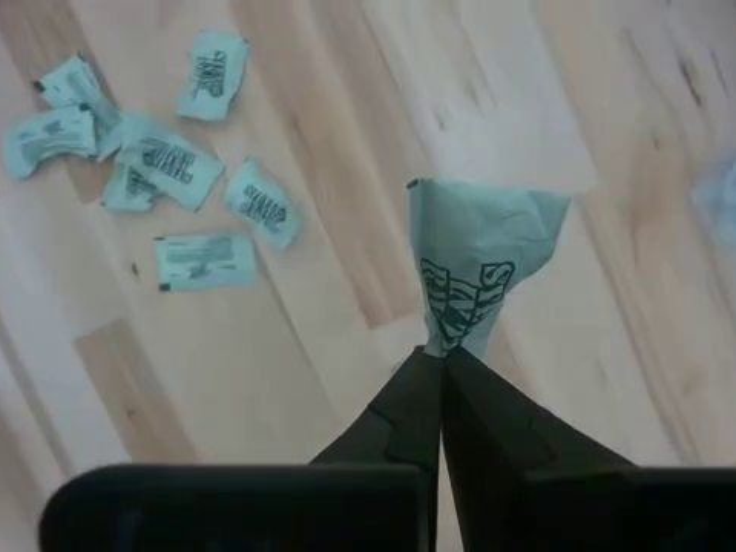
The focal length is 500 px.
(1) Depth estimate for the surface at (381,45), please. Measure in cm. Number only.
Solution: 30.7
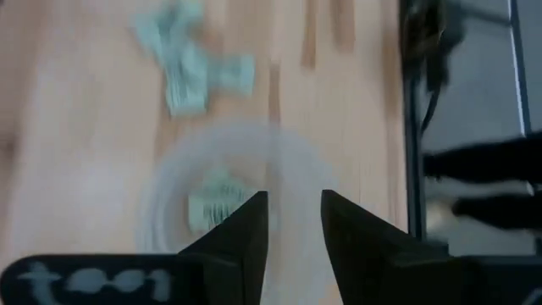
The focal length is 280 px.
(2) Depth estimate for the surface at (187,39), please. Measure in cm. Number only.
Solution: 23.4
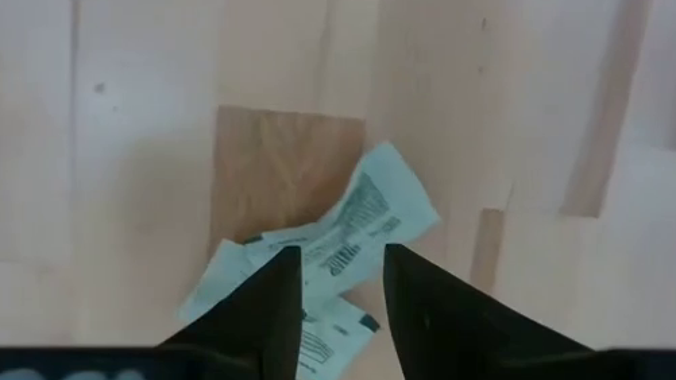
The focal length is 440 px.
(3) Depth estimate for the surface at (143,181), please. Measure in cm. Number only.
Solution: 13.5
